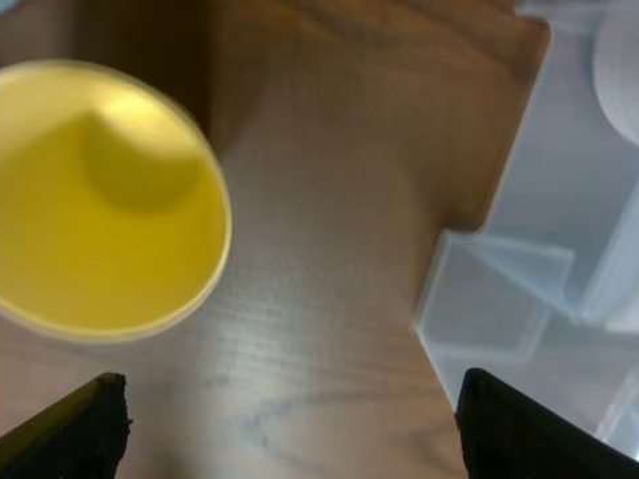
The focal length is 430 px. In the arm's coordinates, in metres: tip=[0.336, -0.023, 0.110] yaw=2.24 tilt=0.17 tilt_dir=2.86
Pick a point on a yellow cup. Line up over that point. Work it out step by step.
Yellow cup: pixel (75, 192)
Spot straight below the gripper: (247, 222)
Error right in the image ~ -0.069 m
Error up in the image ~ 0.023 m
Image right, in the arm's axes = (cos(yaw), sin(yaw)) = (cos(2.24), sin(2.24)) = (-0.620, 0.784)
Image up, in the arm's axes = (-sin(yaw), cos(yaw)) = (-0.784, -0.620)
Move = error right * image right + error up * image up = -0.069 * (-0.620, 0.784) + 0.023 * (-0.784, -0.620) = (0.025, -0.068) m
Goal = tip + move = (0.336, -0.023) + (0.025, -0.068) = (0.361, -0.091) m
Length of the move = sqrt(0.025**2 + (-0.068)**2) = 0.072 m
Lined up already (within 0.02 m)? 0.072 >= 0.02, so no
